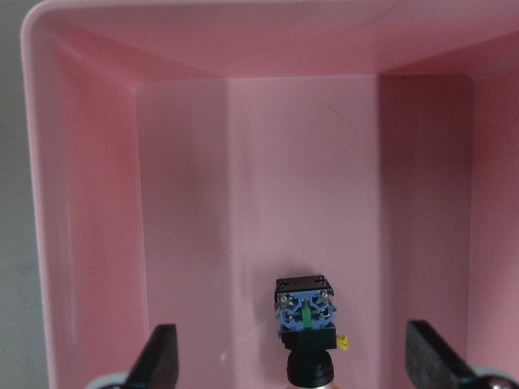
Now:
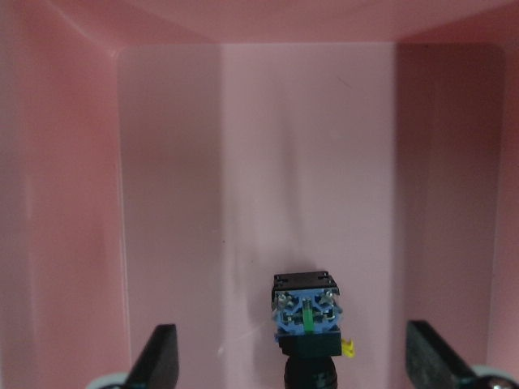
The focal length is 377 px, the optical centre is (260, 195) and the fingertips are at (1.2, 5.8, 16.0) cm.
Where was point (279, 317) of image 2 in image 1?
[281, 316]
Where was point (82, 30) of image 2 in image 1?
[107, 72]
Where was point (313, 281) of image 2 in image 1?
[310, 284]
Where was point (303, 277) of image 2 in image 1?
[302, 281]
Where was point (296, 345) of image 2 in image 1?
[297, 340]
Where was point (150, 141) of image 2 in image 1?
[165, 164]
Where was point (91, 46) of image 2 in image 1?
[116, 86]
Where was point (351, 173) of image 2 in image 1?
[341, 187]
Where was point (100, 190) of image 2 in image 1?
[124, 208]
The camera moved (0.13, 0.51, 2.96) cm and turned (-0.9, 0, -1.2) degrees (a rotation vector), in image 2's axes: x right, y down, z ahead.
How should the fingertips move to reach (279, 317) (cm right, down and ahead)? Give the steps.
Match in image 1: (281, 316)
Lens distortion: small
With the camera's turn undone = (281, 316) rotated by (0.9, 0, 1.2) degrees = (278, 310)
Shift in y = 310 - 317 = -7 px, too small to triangulate
Depth ≈ 19.1 cm
Right of the camera = (x - centre x) · depth / focal length = (279 - 260) · 19.1 / 377 = 1.0 cm
Down from the camera = (y - centre y) · depth / focal length = (317 - 195) · 19.1 / 377 = 6.2 cm
Offset = (right, down, depth) - fingertips = (1.0, 6.2, 19.1) - (1.2, 5.8, 16.0) = (-0.2, 0.4, 3.1) cm
Between the fingers? no
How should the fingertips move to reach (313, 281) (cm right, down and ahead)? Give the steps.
Match in image 1: (310, 284)
Lens distortion: small
With the camera's turn undone = (310, 284) rotated by (0.9, 0, 1.2) degrees = (308, 279)
Shift in x = 308 - 313 = -5 px, too small to triangulate
Depth ≈ 20.0 cm
Right of the camera = (x - centre x) · depth / focal length = (313 - 260) · 20.0 / 377 = 2.8 cm
Down from the camera = (y - centre y) · depth / focal length = (281 - 195) · 20.0 / 377 = 4.6 cm
Offset = (right, down, depth) - fingertips = (2.8, 4.6, 20.0) - (1.2, 5.8, 16.0) = (1.6, -1.2, 4.0) cm
Between the fingers? no
